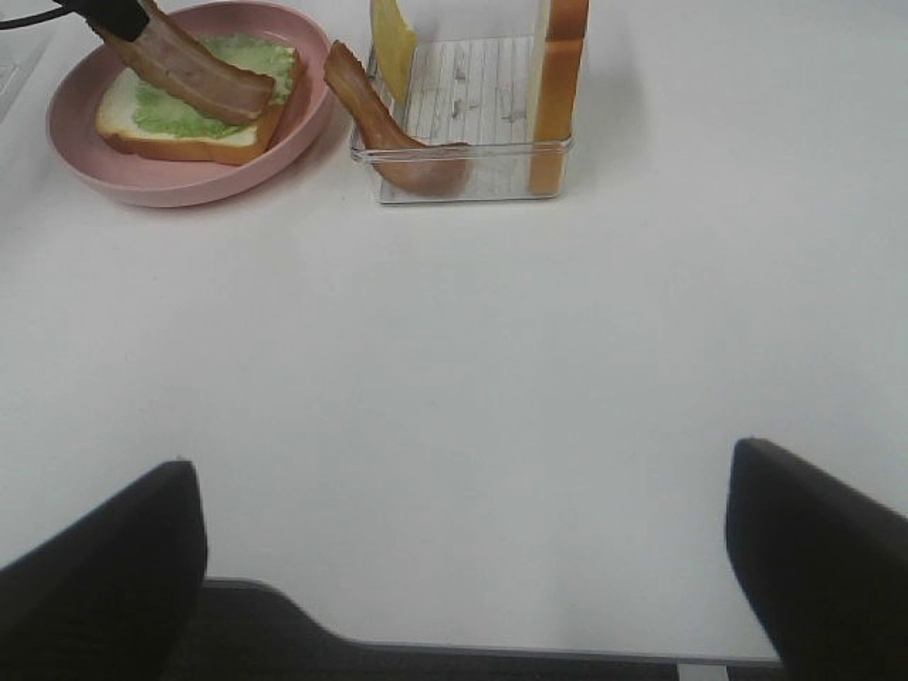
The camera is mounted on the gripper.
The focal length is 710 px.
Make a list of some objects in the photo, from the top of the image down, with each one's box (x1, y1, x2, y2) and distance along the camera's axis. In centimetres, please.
bread slice: [528, 0, 589, 196]; 35.4 cm
yellow cheese slice: [370, 0, 417, 102]; 50.7 cm
clear plastic basket: [350, 0, 573, 204]; 52.7 cm
clear plastic basket: [0, 0, 51, 122]; 61.9 cm
pink plate: [47, 1, 333, 207]; 48.7 cm
bread slice: [95, 47, 305, 165]; 49.0 cm

